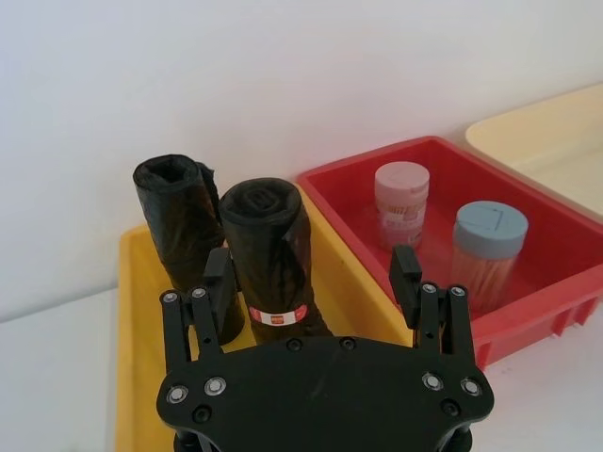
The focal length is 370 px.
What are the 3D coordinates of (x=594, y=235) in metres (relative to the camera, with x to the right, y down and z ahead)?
(0.229, 0.007, 0.287)

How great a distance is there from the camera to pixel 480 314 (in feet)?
1.046

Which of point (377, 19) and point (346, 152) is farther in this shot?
point (346, 152)

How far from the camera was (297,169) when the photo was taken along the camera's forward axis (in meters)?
0.394

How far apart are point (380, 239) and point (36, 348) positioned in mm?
342

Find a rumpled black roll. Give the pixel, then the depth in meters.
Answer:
(174,206), 0.234 meters

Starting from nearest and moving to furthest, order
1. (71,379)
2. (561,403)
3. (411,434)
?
(411,434) < (561,403) < (71,379)

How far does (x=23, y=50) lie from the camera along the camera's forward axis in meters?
0.255

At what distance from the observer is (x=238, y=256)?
0.650ft

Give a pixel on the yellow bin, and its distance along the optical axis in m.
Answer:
(363, 293), 0.269 m

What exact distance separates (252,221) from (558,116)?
1.600 ft

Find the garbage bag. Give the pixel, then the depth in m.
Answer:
(268, 250), 0.188 m

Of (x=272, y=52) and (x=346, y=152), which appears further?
(x=346, y=152)

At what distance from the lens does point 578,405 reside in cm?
26.2

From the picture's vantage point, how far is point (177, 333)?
13.7cm

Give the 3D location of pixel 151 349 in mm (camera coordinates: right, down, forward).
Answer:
(-114, 93, 280)

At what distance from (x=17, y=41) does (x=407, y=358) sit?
1.031ft

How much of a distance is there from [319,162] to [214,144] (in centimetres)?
11.7

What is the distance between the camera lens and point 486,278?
0.296 meters

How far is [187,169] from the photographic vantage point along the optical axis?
24.0 cm
